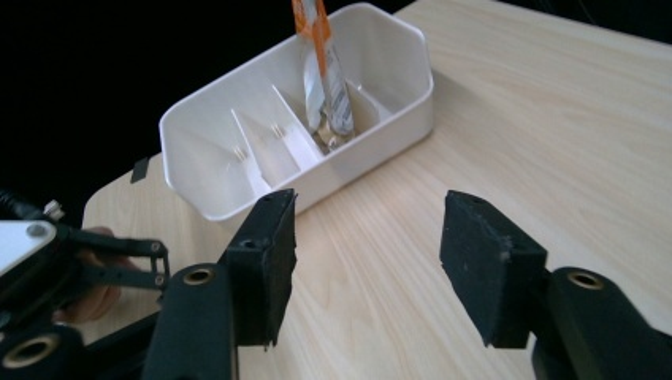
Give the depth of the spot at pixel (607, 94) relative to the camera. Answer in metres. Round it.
0.28 metres
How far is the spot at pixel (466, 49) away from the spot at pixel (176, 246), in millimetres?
382 millimetres
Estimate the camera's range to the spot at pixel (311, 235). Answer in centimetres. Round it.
30 centimetres
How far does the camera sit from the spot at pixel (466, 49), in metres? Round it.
0.39 metres
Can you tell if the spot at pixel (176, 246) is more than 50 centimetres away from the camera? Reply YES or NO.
NO
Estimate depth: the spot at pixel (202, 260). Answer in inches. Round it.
13 inches
